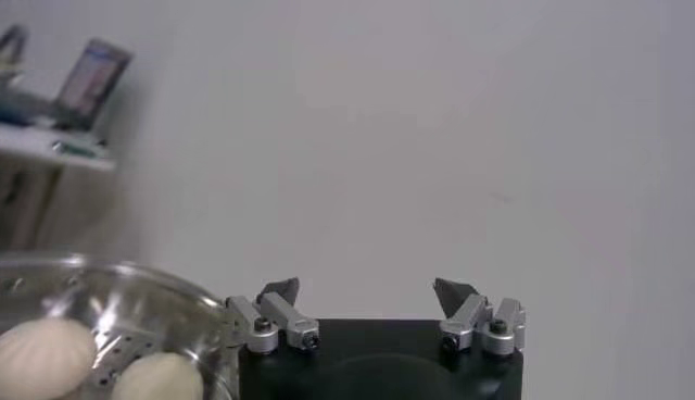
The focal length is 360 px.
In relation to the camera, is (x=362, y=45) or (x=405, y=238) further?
(x=362, y=45)

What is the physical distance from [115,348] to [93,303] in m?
0.06

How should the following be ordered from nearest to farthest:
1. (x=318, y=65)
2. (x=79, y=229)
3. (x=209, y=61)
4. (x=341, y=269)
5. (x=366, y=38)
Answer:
(x=341, y=269)
(x=366, y=38)
(x=318, y=65)
(x=209, y=61)
(x=79, y=229)

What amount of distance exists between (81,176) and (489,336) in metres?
1.45

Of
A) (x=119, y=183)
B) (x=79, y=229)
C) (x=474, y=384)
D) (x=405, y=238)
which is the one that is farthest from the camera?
(x=79, y=229)

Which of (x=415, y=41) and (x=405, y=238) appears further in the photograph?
(x=415, y=41)

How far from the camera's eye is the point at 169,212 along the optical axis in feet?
2.76

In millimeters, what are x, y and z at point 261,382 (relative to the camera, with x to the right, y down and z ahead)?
(-33, 65, 127)

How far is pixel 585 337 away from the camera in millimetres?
345

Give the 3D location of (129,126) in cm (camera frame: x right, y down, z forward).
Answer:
(-66.5, -22.4, 105.8)

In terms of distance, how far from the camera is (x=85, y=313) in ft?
1.28

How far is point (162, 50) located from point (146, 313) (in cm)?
88.9

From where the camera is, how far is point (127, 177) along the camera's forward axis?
3.296ft

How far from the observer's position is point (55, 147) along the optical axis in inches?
28.71

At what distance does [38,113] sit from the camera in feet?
2.92

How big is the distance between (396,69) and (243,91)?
1.261 ft

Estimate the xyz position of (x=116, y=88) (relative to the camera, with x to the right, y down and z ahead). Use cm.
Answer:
(-71.4, -34.3, 107.1)

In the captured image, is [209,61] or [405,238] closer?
[405,238]

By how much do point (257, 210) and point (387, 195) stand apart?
0.27 meters

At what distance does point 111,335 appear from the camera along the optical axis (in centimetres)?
38.9

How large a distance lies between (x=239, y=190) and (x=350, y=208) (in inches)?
10.94

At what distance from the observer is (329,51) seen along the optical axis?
0.62 metres

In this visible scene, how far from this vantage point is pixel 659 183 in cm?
34.2
